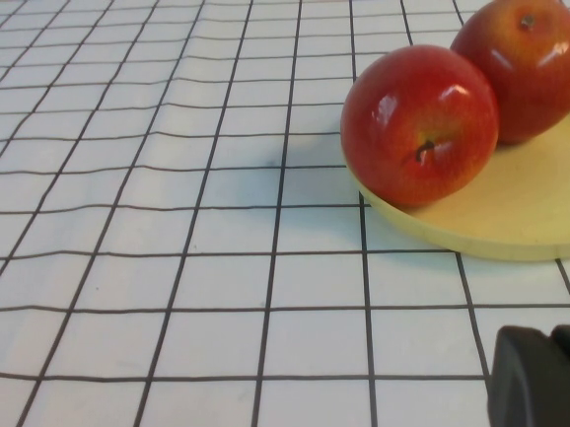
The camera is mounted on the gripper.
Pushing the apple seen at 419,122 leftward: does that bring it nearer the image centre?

Yes

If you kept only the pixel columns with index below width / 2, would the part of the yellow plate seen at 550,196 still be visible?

No

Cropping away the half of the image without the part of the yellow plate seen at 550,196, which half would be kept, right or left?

Right

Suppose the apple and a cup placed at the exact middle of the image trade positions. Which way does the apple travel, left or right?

Left

